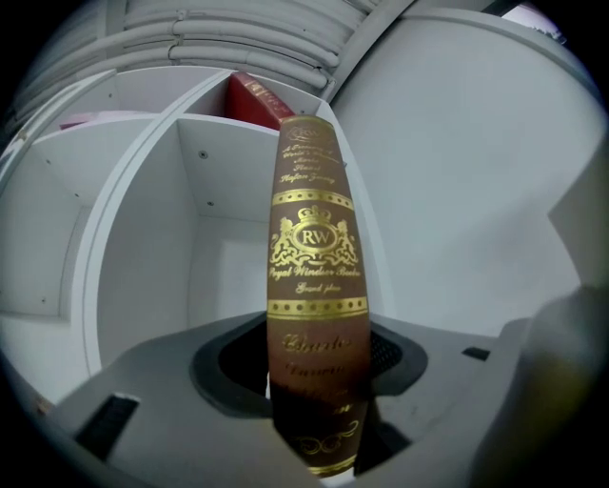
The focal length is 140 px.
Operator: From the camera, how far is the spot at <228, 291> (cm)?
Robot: 28.0 cm
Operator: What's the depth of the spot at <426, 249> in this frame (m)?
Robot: 0.364 m
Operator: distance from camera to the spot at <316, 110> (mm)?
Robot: 342 mm
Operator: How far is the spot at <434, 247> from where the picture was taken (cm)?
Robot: 34.3 cm
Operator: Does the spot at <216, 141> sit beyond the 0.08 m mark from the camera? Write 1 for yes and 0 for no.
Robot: 1
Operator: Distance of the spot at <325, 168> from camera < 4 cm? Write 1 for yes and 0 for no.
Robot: 0
